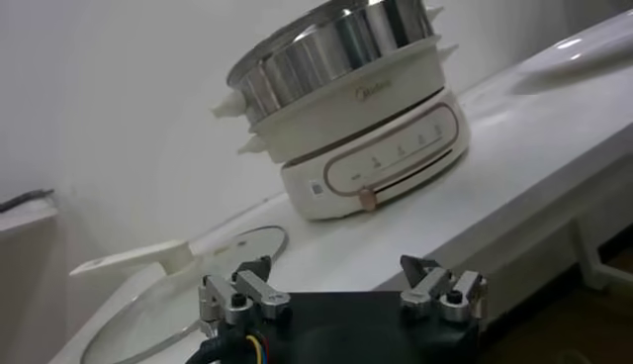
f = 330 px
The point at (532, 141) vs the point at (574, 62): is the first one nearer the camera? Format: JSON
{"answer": true}
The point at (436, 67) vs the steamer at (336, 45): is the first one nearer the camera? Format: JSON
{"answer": false}
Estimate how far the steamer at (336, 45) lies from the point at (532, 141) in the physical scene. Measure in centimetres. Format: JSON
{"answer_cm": 23.6}
